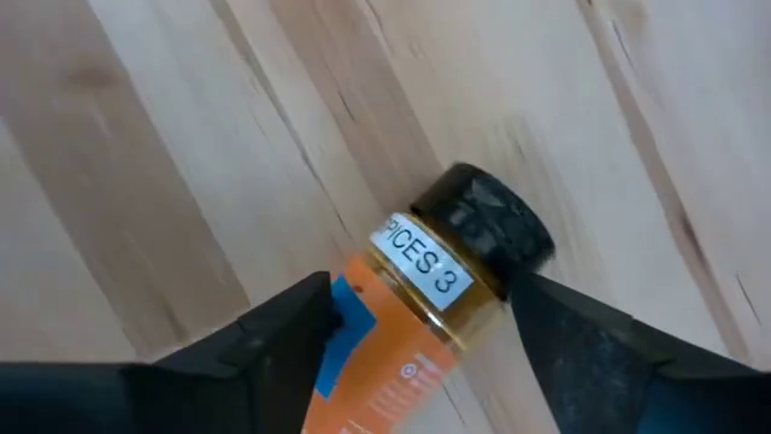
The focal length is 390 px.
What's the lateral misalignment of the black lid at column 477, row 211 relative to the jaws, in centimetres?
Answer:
right by 1.4
